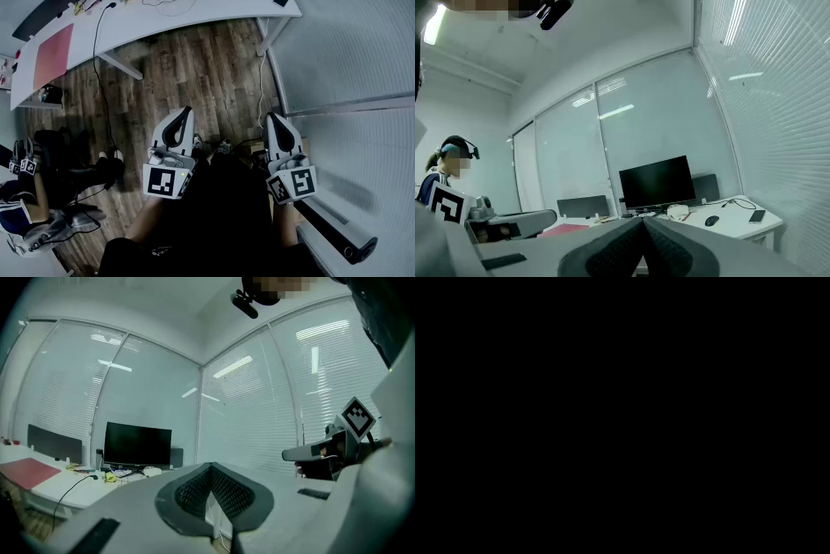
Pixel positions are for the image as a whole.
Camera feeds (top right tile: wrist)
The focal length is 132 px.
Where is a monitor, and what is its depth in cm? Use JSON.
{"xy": [656, 183], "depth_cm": 108.6}
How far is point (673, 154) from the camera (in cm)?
124.3
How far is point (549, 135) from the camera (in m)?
1.76
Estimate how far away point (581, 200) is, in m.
1.46
